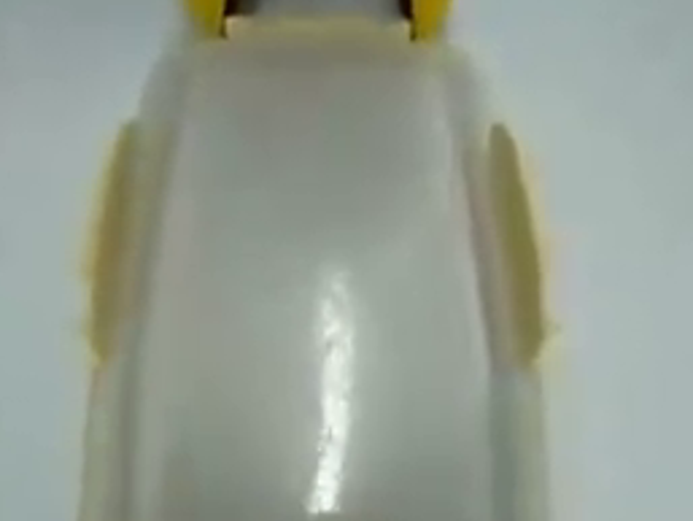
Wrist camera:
Which is the more distant of the spot at pixel (x=395, y=28) and the spot at pixel (x=203, y=435)? Answer in JSON. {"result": "spot at pixel (x=395, y=28)"}
Of the two, the spot at pixel (x=513, y=149) and the spot at pixel (x=311, y=414), which one is farther back? Answer in JSON. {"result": "spot at pixel (x=513, y=149)"}
I need to know: is the spot at pixel (x=486, y=74) over 9.5 centimetres from the camera? Answer in JSON. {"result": true}
In terms of depth, which comes first from the camera: the spot at pixel (x=284, y=139) or the spot at pixel (x=621, y=352)? Answer in JSON. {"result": "spot at pixel (x=621, y=352)"}
What distance is there between the spot at pixel (x=395, y=28) and the spot at pixel (x=486, y=74)? Report lengths in cm. Roughly is fine. Answer in JSON. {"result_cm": 4}
